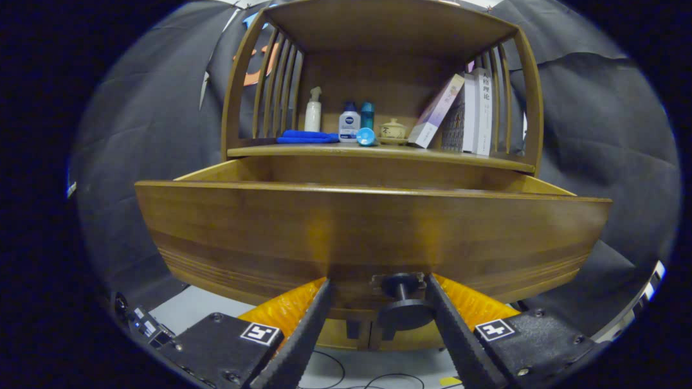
please estimate depth for point x=290, y=298 Around 10.7 centimetres.
Checking: how far is point x=465, y=235 from my camera right now? Around 11.9 centimetres.
What's the distance from my viewpoint to point x=357, y=256? Around 13.2 centimetres.
Report the depth value at point x=223, y=116. Around 28.5 centimetres.
